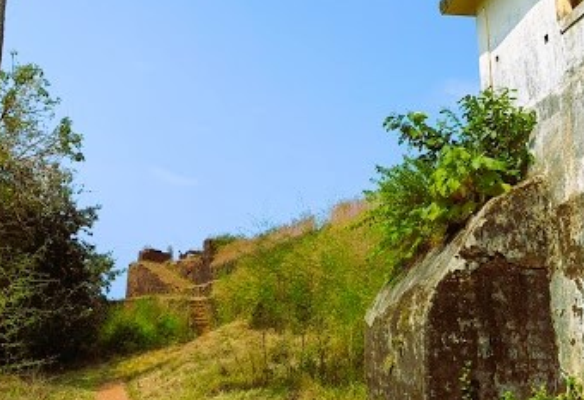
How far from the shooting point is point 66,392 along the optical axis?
13584 millimetres

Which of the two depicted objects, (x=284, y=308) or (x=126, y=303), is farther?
(x=126, y=303)

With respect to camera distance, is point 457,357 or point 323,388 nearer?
point 457,357

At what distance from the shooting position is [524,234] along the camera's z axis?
6.49m

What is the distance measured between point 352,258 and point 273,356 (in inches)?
102

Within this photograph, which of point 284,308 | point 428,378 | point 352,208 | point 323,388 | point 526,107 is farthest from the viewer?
point 352,208

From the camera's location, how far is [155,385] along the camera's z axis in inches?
545

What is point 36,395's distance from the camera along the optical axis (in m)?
11.0

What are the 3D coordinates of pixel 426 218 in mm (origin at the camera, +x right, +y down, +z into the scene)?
(1436, 206, 7084)

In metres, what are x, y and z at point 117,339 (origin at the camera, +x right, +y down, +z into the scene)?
(-5.29, 4.25, 20.39)

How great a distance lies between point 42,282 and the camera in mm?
15904

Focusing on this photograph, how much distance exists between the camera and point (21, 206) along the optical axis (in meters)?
15.6

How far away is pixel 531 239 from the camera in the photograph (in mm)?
6498

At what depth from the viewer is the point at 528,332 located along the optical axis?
6.29m

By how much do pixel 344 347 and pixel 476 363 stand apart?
531 cm

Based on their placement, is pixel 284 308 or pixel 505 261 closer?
pixel 505 261

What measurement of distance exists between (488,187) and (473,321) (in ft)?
4.80

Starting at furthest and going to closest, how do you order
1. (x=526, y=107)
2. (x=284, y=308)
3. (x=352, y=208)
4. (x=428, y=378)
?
(x=352, y=208) → (x=284, y=308) → (x=526, y=107) → (x=428, y=378)

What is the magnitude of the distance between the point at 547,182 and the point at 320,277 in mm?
6023

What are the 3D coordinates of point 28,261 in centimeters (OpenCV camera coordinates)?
(-578, 137, 1487)

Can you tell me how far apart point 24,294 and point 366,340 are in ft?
22.4

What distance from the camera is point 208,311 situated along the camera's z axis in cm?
2198

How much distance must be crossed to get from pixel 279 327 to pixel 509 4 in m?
8.55
